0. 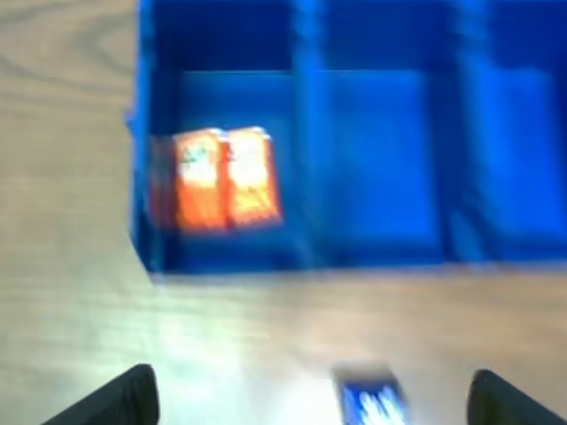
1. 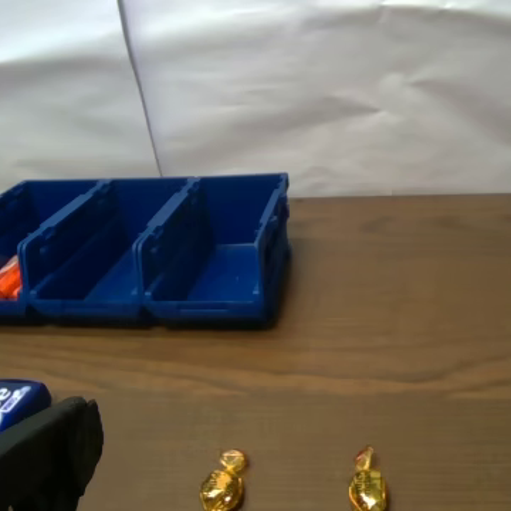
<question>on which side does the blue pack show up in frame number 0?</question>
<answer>right</answer>
